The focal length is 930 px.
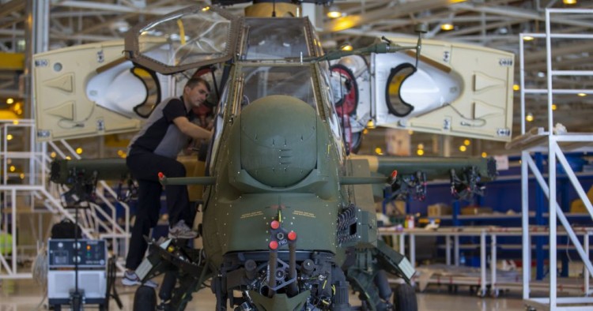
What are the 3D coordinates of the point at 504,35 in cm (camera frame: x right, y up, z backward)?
(664, 385, -2970)

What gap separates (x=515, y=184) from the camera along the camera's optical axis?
19.4m

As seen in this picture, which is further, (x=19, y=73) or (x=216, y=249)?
(x=19, y=73)

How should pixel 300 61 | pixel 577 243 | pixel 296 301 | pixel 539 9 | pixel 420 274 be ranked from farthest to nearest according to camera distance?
pixel 539 9
pixel 420 274
pixel 577 243
pixel 300 61
pixel 296 301

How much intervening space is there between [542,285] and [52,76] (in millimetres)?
8005

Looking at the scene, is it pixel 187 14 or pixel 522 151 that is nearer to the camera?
pixel 187 14

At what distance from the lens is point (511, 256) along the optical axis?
1983 centimetres

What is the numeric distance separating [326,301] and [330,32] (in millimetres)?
20945

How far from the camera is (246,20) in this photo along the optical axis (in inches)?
336

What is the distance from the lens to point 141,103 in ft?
34.3

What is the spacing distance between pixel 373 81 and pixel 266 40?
2.08 meters

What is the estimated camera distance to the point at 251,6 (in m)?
11.1

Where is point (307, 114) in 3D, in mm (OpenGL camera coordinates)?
(68, 264, -5918)

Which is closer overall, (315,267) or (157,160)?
(315,267)

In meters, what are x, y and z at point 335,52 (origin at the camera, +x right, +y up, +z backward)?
(0.30, 0.80, -7.23)

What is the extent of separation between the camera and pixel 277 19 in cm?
852

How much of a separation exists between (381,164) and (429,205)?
12.0 meters

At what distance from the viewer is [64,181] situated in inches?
404

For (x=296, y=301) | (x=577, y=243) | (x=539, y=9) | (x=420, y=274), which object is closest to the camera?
(x=296, y=301)

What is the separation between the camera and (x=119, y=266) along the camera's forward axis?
61.1 feet

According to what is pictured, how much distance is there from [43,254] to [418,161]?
6.58 meters

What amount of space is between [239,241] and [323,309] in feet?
2.30

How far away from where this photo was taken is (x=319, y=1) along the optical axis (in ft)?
38.8
